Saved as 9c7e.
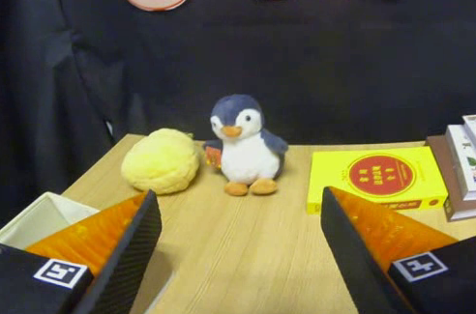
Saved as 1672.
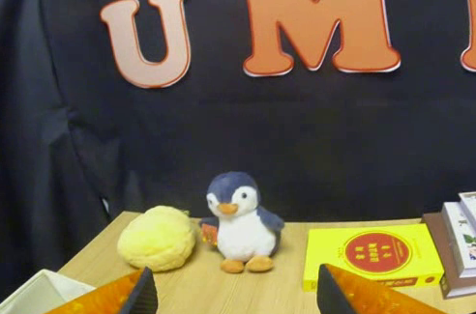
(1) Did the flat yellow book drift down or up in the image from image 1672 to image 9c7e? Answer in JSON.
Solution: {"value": "up"}
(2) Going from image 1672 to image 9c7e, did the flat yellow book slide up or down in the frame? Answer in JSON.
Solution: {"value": "up"}
